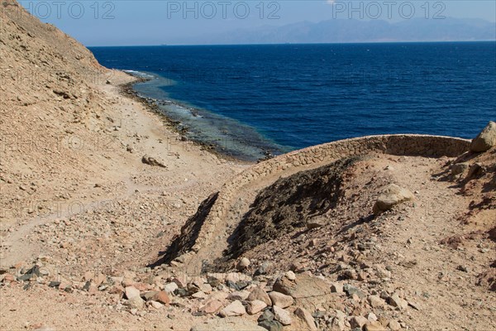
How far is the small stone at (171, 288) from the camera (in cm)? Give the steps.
Edges: (165, 291), (176, 283)
Real size ≈ 28.1 cm
Size in pixels = √((176 − 165)² + (291 − 283)²) = 14 px
Focal length ≈ 490 px
Distance from the camera = focal length × real size / size in pixels = 490 × 28.1 / 14 = 983.5 cm
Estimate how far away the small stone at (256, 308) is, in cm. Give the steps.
Edges: (246, 309), (267, 305)
Real size ≈ 38.6 cm
Size in pixels = √((267 − 246)² + (309 − 305)²) = 21 px
Distance from the camera = focal length × real size / size in pixels = 490 × 38.6 / 21 = 900.7 cm
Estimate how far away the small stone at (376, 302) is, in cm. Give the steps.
Edges: (368, 295), (384, 307)
Real size ≈ 36.0 cm
Size in pixels = √((384 − 368)² + (307 − 295)²) = 20 px
Distance from the camera = focal length × real size / size in pixels = 490 × 36.0 / 20 = 882.0 cm
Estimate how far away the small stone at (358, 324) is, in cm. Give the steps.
Edges: (349, 322), (368, 322)
Real size ≈ 32.5 cm
Size in pixels = 368 − 349 = 19 px
Distance from the camera = focal length × real size / size in pixels = 490 × 32.5 / 19 = 838.2 cm
